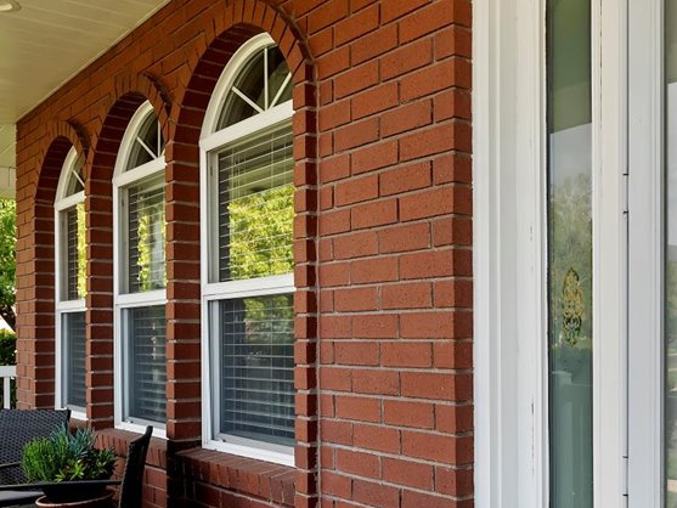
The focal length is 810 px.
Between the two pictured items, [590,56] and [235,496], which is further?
[235,496]

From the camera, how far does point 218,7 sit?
3608mm

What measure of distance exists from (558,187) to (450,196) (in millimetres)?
295

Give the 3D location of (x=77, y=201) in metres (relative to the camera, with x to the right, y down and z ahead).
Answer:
(-1.64, -0.32, 5.62)

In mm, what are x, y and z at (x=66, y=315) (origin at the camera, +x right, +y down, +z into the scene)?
(-1796, 436, 5804)

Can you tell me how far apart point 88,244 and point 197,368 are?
1529 millimetres

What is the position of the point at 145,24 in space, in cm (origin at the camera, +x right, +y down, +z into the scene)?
(-91, -110, 432)

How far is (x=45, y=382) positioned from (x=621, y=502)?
16.4 feet

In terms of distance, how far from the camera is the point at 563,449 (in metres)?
2.07

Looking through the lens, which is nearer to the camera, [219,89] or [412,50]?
[412,50]

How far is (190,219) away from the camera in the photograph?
4.00 meters

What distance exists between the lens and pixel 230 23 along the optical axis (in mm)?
3462

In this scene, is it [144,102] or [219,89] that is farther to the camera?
[144,102]

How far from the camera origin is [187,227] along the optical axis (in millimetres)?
3989

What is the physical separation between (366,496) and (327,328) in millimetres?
572

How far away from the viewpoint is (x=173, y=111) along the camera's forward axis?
4.03m

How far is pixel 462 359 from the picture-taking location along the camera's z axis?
2163mm

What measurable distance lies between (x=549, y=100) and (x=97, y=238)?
3.46 m

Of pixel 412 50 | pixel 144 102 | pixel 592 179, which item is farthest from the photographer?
pixel 144 102

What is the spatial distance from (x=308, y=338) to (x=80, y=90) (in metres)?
3.04

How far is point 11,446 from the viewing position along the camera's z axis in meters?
4.73

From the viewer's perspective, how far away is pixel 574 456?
2.04 meters

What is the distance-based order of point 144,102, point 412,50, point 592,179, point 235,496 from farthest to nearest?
point 144,102 → point 235,496 → point 412,50 → point 592,179
